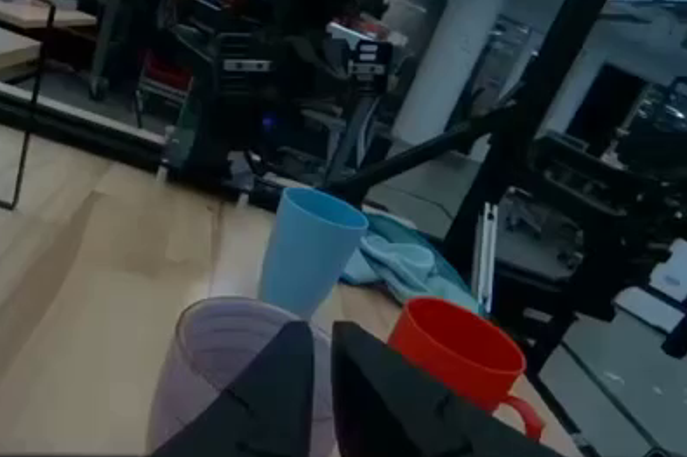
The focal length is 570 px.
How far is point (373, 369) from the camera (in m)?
0.083
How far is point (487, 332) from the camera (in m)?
0.407
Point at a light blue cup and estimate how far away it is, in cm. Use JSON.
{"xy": [320, 226], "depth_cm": 45.3}
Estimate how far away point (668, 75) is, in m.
4.188
